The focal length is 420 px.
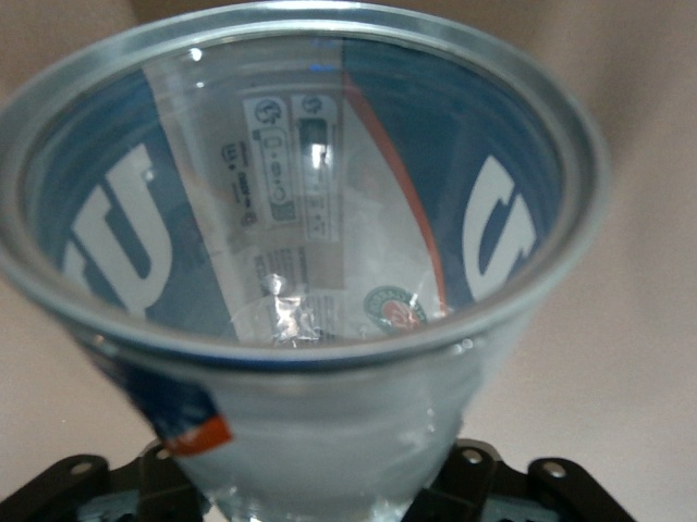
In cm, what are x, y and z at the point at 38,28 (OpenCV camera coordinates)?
(-7.9, -6.0, 10.6)

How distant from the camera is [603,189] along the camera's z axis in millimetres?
115

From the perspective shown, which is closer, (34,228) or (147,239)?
(34,228)

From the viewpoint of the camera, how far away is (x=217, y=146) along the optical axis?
4.72 inches

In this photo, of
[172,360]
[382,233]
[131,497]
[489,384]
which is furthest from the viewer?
[489,384]

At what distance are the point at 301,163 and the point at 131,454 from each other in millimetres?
239

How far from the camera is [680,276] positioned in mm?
139

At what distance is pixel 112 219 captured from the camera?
0.115 metres

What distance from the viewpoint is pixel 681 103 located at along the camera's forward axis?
0.333 ft

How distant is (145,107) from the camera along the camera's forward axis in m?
0.106

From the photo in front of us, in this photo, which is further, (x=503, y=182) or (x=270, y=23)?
(x=503, y=182)

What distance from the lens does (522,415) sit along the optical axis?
224 millimetres

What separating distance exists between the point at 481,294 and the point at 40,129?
0.418ft

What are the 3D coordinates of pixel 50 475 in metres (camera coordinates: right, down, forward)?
(-0.073, 0.051, 0.101)

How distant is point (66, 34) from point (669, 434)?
0.333 m

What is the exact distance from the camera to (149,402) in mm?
91

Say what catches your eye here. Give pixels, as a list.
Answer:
- clear plastic can (295,273)

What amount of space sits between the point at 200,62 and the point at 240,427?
0.087m
